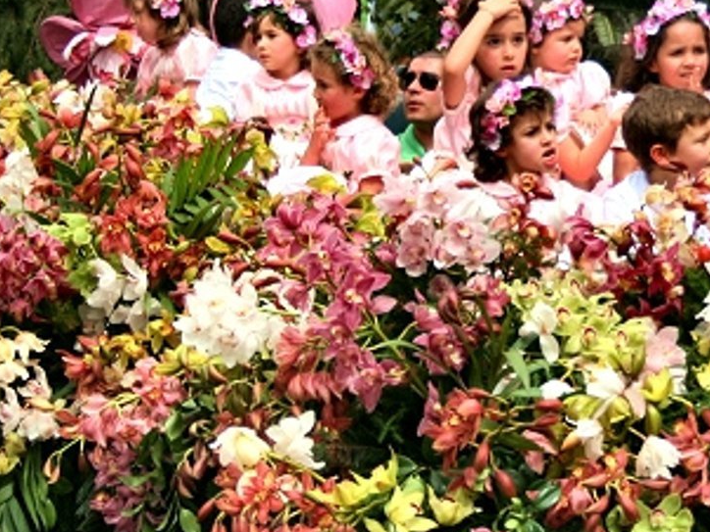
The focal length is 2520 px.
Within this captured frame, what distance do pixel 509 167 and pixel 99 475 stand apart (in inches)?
70.1

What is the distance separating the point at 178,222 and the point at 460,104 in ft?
7.01

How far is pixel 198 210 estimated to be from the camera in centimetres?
596

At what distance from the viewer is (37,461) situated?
572cm

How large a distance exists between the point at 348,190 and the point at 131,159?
0.58 meters

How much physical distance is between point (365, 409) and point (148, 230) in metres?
0.72

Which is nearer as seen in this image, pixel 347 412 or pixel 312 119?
pixel 347 412

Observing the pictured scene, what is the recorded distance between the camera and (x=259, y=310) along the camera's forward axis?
5.34 metres

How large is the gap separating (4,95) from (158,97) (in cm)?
40

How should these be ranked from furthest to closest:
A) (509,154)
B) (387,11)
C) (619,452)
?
(387,11) → (509,154) → (619,452)

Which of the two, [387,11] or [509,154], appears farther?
[387,11]

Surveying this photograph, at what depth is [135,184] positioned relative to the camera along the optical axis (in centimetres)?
592

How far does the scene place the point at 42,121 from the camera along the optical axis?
6.17 m

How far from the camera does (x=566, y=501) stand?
511 cm

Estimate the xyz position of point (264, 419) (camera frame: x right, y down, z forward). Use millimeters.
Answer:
(-190, 323, 5342)

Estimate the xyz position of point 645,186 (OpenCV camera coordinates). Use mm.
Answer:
(792, -216, 6838)

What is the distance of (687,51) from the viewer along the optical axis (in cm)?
772

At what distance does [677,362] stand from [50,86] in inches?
74.7

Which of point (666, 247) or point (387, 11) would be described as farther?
point (387, 11)

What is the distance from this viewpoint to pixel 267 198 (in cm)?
600

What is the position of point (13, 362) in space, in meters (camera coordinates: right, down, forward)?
(-0.77, 0.21, 5.72)

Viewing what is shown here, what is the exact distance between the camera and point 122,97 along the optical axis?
660cm

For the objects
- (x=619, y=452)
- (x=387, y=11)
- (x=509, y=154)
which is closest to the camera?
(x=619, y=452)
